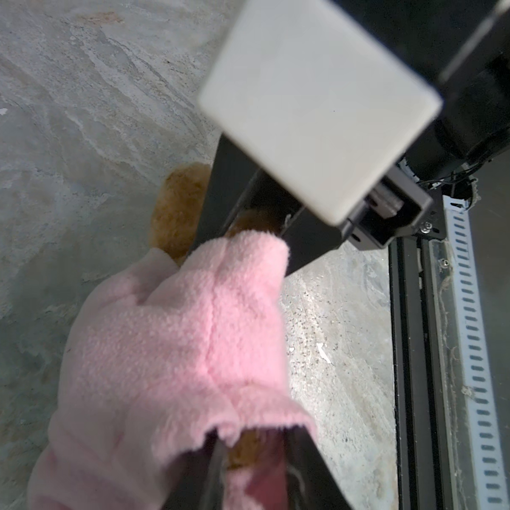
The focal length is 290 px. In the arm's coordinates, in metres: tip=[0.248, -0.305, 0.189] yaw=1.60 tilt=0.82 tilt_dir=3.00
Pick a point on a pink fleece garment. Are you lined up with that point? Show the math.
Pink fleece garment: pixel (179, 336)
Spot straight below the gripper: (252, 428)
Offset right in the picture: about -0.025 m
Offset up in the picture: about 0.026 m
Picture right, in the arm's axes = (cos(yaw), sin(yaw)) = (cos(1.60), sin(1.60)) = (-0.029, 1.000)
Picture up, in the arm's axes = (-sin(yaw), cos(yaw)) = (-1.000, -0.029)
Move = offset right * picture right + offset up * picture up = -0.025 * (-0.029, 1.000) + 0.026 * (-1.000, -0.029) = (-0.025, -0.026) m
New position = tip + move = (0.248, -0.305) + (-0.025, -0.026) = (0.223, -0.331) m
Length of the move = sqrt((-0.025)^2 + (-0.026)^2) = 0.036 m
Lined up (within 0.02 m)? 0.036 >= 0.02, so no
